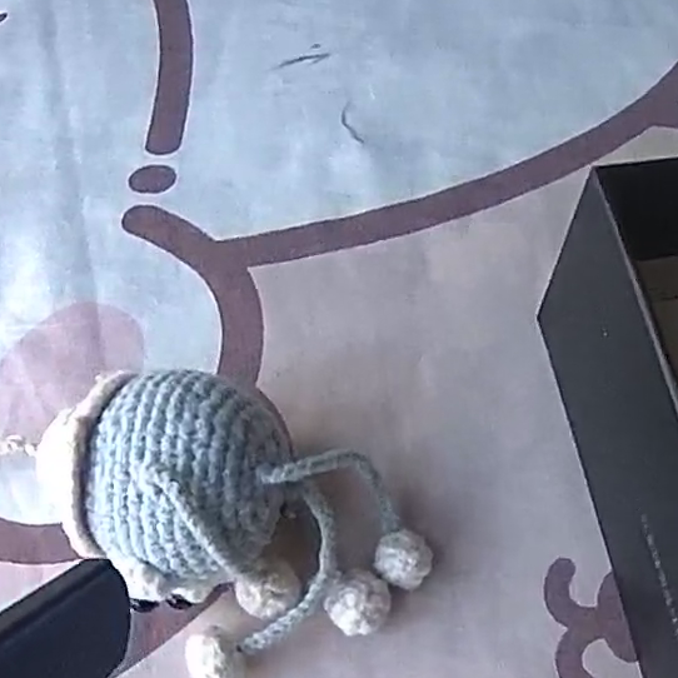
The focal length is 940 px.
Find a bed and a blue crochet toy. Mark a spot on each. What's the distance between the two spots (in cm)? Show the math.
Bed: at (315, 40), depth ≈ 31.3 cm
Blue crochet toy: at (178, 484), depth ≈ 18.5 cm
Gap across the image ≈ 13.7 cm
Depth gap = 31.3 − 18.5 = 12.8 cm
Total distance = √(gap across the image² + depth gap²) = √(13.7² + 12.8²) = 18.7 cm
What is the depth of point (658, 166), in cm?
21.1
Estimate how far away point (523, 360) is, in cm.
26.1
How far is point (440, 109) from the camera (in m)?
0.302
